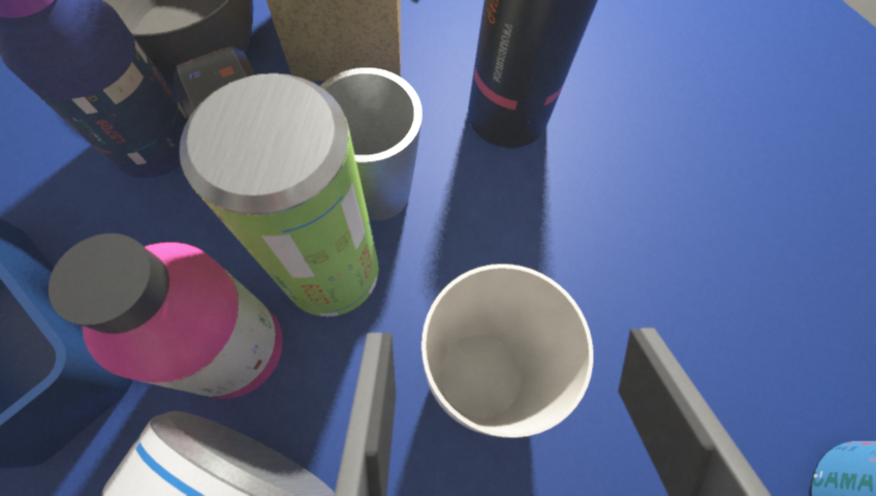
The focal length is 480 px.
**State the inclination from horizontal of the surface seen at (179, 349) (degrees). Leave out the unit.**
59

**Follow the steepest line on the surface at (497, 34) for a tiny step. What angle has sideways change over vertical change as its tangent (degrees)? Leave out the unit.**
0

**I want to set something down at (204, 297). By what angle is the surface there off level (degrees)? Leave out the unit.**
60

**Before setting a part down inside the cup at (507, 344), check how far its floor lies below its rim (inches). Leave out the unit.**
3

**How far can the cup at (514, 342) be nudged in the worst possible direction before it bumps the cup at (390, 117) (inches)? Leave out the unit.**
3

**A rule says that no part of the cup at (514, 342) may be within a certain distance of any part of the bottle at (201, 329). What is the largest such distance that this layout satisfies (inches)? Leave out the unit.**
3

